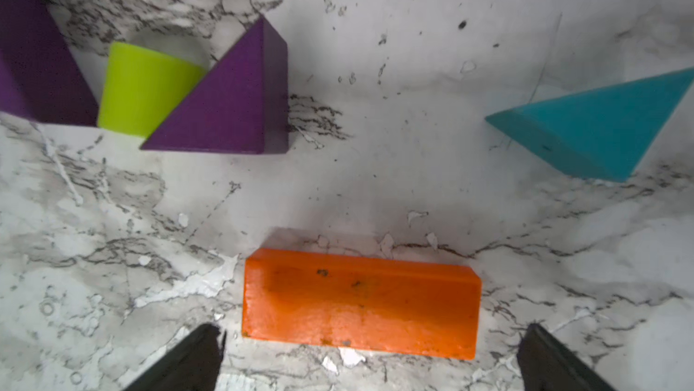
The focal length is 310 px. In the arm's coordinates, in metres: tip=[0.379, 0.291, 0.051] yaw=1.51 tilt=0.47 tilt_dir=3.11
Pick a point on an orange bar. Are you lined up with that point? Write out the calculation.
Orange bar: pixel (322, 300)
Spot straight below the gripper: (376, 317)
Offset right in the image ≈ -0.020 m
Offset up in the image ≈ 0.006 m
Image right, in the arm's axes = (cos(yaw), sin(yaw)) = (cos(1.51), sin(1.51)) = (0.061, 0.998)
Image up, in the arm's axes = (-sin(yaw), cos(yaw)) = (-0.998, 0.061)
Move = offset right × image right + offset up × image up = -0.020 × (0.061, 0.998) + 0.006 × (-0.998, 0.061) = (-0.007, -0.020) m
New position = tip + move = (0.379, 0.291) + (-0.007, -0.020) = (0.372, 0.271) m
Length of the move = √((-0.007)² + (-0.020)²) = 0.021 m
Lined up (within 0.02 m)? 0.021 ≥ 0.02, so no
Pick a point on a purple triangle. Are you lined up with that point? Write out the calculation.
Purple triangle: pixel (229, 117)
Spot straight below the gripper: (376, 317)
Offset right in the image ≈ -0.048 m
Offset up in the image ≈ 0.066 m
Image right, in the arm's axes = (cos(yaw), sin(yaw)) = (cos(1.51), sin(1.51)) = (0.061, 0.998)
Image up, in the arm's axes = (-sin(yaw), cos(yaw)) = (-0.998, 0.061)
Move = offset right × image right + offset up × image up = -0.048 × (0.061, 0.998) + 0.066 × (-0.998, 0.061) = (-0.069, -0.044) m
New position = tip + move = (0.379, 0.291) + (-0.069, -0.044) = (0.310, 0.247) m
Length of the move = √((-0.069)² + (-0.044)²) = 0.082 m
Lined up (within 0.02 m)? 0.082 ≥ 0.02, so no
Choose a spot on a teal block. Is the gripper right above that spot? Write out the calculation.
Teal block: pixel (591, 133)
Spot straight below the gripper: (376, 317)
Offset right in the image ≈ 0.067 m
Offset up in the image ≈ 0.063 m
Image right, in the arm's axes = (cos(yaw), sin(yaw)) = (cos(1.51), sin(1.51)) = (0.061, 0.998)
Image up, in the arm's axes = (-sin(yaw), cos(yaw)) = (-0.998, 0.061)
Move = offset right × image right + offset up × image up = 0.067 × (0.061, 0.998) + 0.063 × (-0.998, 0.061) = (-0.059, 0.071) m
New position = tip + move = (0.379, 0.291) + (-0.059, 0.071) = (0.320, 0.362) m
Length of the move = √((-0.059)² + 0.071²) = 0.092 m
Lined up (within 0.02 m)? 0.092 ≥ 0.02, so no
